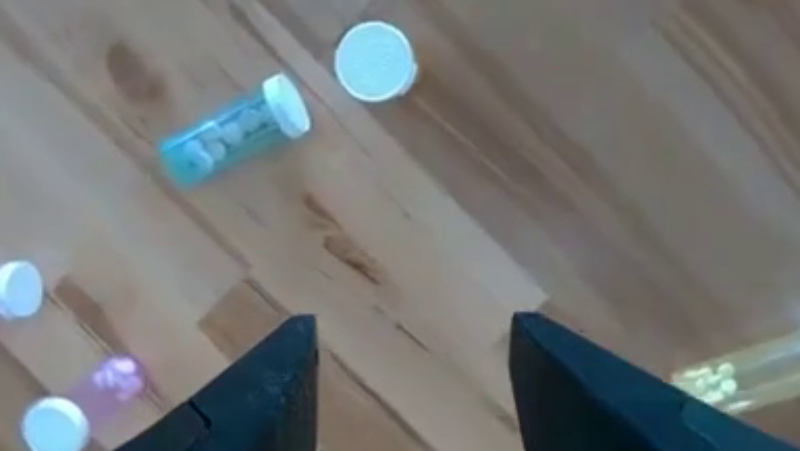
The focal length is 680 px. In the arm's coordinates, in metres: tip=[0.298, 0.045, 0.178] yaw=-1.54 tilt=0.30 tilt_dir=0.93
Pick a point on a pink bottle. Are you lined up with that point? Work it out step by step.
Pink bottle: at (63, 418)
Spot straight below the gripper: (489, 193)
Error right in the picture ≈ -0.167 m
Error up in the picture ≈ -0.090 m
Picture right, in the arm's axes = (cos(yaw), sin(yaw)) = (cos(-1.54), sin(-1.54)) = (0.031, -1.000)
Picture up, in the arm's axes = (-sin(yaw), cos(yaw)) = (1.000, 0.031)
Move = error right × picture right + error up × picture up = -0.167 × (0.031, -1.000) + (-0.090) × (1.000, 0.031) = (-0.095, 0.164) m
Target = tip + move = (0.298, 0.045) + (-0.095, 0.164) = (0.203, 0.209) m
Distance to move = √((-0.095)² + 0.164²) = 0.190 m
Lined up (within 0.02 m)? 0.190 ≥ 0.02, so no
